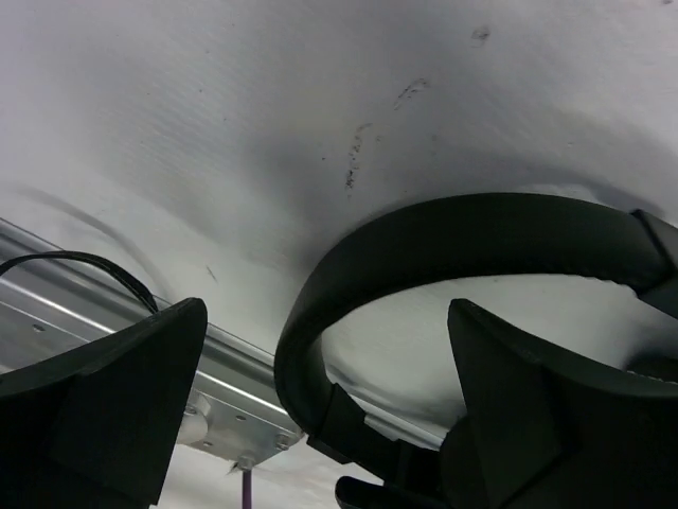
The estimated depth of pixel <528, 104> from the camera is 11.2 centimeters.
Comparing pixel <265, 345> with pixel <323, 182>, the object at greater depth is pixel <265, 345>.
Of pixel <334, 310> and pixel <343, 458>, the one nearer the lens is pixel <334, 310>.
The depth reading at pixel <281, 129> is 13.0 centimeters.
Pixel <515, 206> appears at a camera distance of 11.8 centimeters.
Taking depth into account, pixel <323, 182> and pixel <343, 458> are 13.9 centimeters apart.
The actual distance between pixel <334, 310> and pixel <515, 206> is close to 6.1 centimeters.
